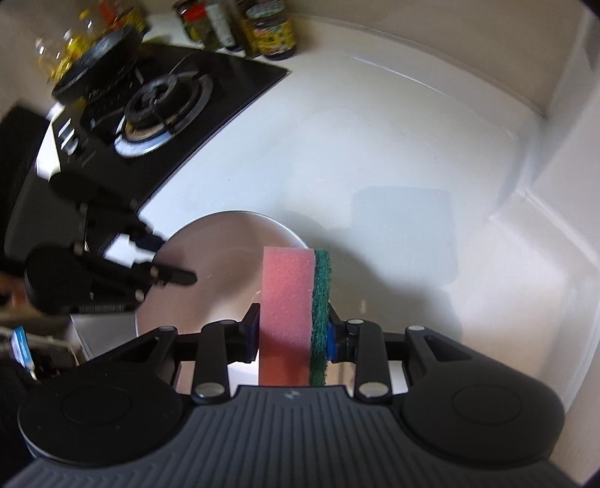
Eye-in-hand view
Q: Give me the range from the camera to the gas hob seen at x=161, y=101. [centimetres]
A: 35.4 cm.
Q: Give me the range from the camera to the sponge seen at x=296, y=319. [centimetres]
A: 11.3 cm.
Q: Give me the range from the camera to the spot at pixel x=295, y=103. [centimetres]
A: 35.6 cm.
Q: Give me the range from the camera to the spot at pixel x=449, y=175. [centimetres]
A: 26.9 cm.
Q: Give me the range from the camera to the spot at pixel x=357, y=229. [centimetres]
A: 27.1 cm.
Q: Give me the range from the camera to the spot at pixel x=398, y=149. [centimetres]
A: 29.4 cm.
